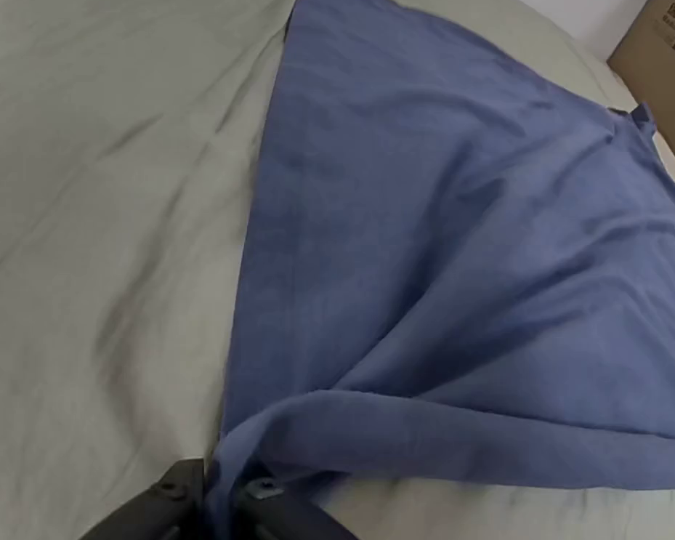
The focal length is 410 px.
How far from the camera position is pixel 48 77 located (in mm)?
165

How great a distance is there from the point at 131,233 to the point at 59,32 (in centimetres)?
17.5

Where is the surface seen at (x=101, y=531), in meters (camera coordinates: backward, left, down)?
(-0.060, 0.043, 0.052)

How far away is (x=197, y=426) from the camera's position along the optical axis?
112 mm

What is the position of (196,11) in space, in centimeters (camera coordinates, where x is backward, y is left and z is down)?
(-24.8, 8.8, -18.8)

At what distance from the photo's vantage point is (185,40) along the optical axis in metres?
0.220

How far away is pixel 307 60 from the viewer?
0.809ft

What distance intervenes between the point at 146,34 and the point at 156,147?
11.4 centimetres

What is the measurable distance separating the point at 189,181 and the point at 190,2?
0.196 metres

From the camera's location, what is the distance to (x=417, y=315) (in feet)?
0.529

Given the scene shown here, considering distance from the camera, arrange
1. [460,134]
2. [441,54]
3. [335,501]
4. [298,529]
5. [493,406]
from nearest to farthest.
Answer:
[298,529] < [335,501] < [493,406] < [460,134] < [441,54]

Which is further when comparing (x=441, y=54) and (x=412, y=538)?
(x=441, y=54)

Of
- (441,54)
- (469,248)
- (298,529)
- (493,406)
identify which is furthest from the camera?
(441,54)

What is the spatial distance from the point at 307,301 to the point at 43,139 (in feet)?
0.442

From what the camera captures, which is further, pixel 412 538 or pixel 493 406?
pixel 493 406

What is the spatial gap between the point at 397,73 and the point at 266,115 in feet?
0.409

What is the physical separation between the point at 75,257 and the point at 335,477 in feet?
0.380

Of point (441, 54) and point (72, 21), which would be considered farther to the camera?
point (441, 54)

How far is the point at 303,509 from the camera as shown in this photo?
0.256 feet

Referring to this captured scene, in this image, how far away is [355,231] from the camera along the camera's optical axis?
0.582 ft

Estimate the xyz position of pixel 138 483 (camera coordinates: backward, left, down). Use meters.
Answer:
(-0.096, 0.053, 0.061)

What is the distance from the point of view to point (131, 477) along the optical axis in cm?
9.6

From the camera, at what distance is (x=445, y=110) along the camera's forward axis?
26.3 cm
